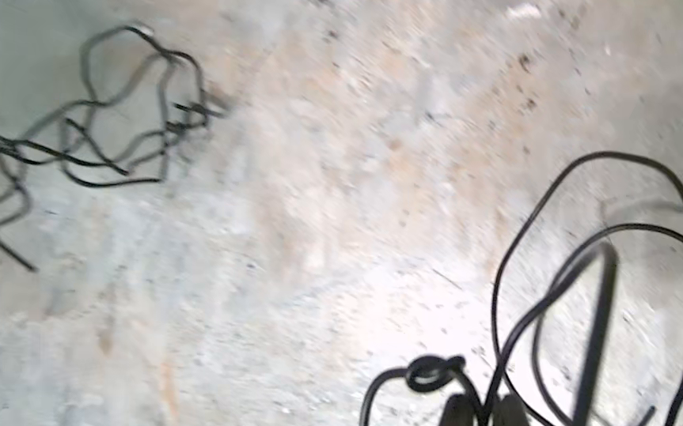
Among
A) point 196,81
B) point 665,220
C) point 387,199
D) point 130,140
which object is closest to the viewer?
point 665,220

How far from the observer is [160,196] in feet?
0.892

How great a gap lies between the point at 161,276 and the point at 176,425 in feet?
0.196

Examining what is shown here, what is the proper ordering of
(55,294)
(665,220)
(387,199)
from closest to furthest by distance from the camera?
(665,220) < (387,199) < (55,294)

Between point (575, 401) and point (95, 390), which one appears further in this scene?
point (95, 390)

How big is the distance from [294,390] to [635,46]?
0.178 meters

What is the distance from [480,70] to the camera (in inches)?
7.10

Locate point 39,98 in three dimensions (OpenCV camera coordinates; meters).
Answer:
(-0.148, -0.059, 0.317)

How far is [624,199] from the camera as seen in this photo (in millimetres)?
157

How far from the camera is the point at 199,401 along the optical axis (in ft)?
0.869

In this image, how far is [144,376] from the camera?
283 millimetres

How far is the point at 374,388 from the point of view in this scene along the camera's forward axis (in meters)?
0.215

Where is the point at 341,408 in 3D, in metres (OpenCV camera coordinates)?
(0.004, 0.068, 0.224)

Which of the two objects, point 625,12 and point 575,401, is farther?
point 575,401

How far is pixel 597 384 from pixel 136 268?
20.8 cm

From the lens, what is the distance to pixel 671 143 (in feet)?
0.482

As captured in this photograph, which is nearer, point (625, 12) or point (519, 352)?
point (625, 12)

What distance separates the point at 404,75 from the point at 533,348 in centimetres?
10.2

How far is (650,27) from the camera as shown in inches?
5.77

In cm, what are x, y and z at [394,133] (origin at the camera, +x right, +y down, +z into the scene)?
(2.1, -2.8, 20.2)

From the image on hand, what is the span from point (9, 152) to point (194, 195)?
12.9 centimetres

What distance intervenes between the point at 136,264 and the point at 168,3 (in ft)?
0.371

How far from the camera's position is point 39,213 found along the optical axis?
0.319 m
